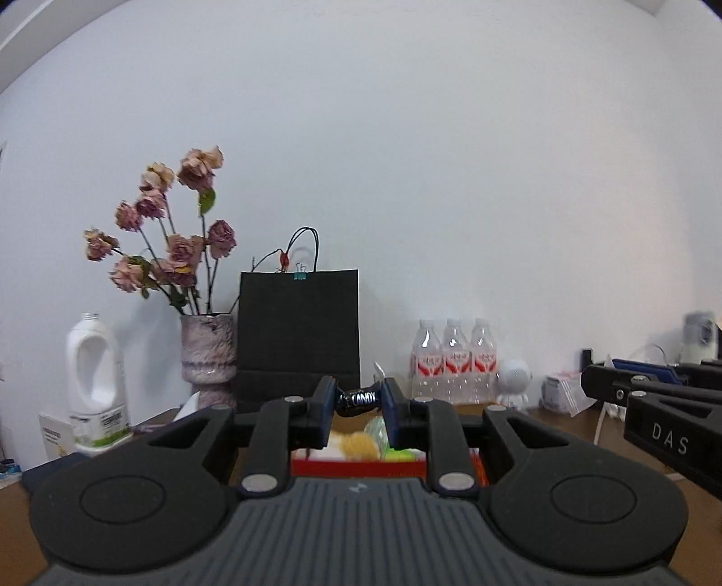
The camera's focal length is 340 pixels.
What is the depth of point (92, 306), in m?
0.792
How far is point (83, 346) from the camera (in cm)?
39.0
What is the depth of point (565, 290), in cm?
73.4
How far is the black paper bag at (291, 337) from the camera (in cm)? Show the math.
True size ≈ 24.9 cm
Endpoints: (235, 339), (359, 336)
Size in the image = √((359 − 235)² + (339 − 336)²) = 124 px
Distance = focal length × true size / size in the image = 340 × 24.9 / 124 = 68.3 cm
